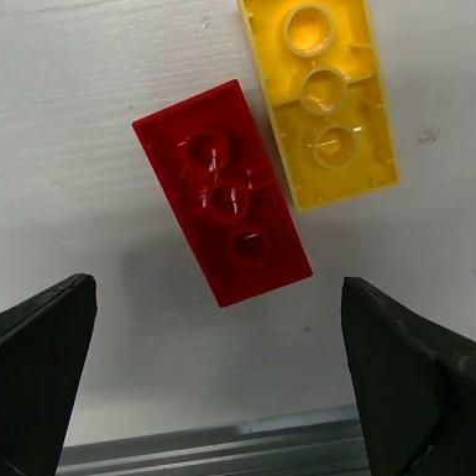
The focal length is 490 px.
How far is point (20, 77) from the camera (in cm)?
15.0
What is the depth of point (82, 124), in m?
0.156
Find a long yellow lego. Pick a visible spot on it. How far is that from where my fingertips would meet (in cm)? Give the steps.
Where the fingertips would meet: pixel (215, 287), depth ~ 14.9 cm
Long yellow lego: pixel (304, 11), depth ~ 12.4 cm
Forward = object depth - fingertip depth = 12.4 - 14.9 = -2.5 cm
Right of the fingertips ~ 2.4 cm
Down from the fingertips ~ -7.3 cm
Straight-line distance = sqrt(forward**2 + right**2 + down**2) = sqrt((-2.5)**2 + 2.4**2 + (-7.3)**2) = 8.1 cm
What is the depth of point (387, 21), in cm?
14.4
